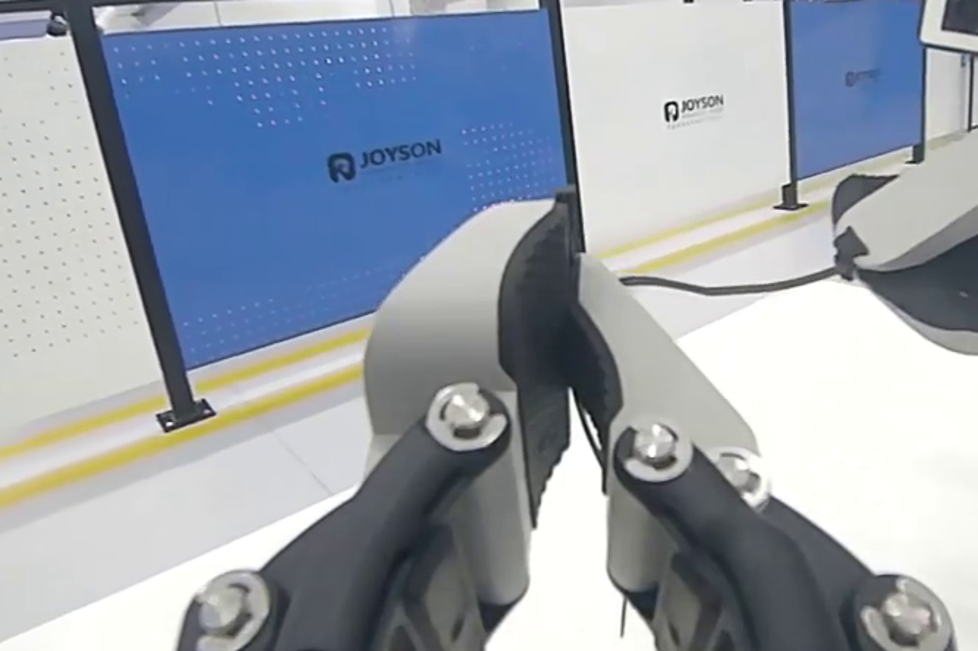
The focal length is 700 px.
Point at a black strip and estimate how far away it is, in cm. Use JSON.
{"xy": [185, 411], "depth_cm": 195.9}
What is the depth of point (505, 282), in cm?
9.6
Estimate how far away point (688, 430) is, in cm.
8.8
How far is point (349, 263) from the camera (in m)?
2.280
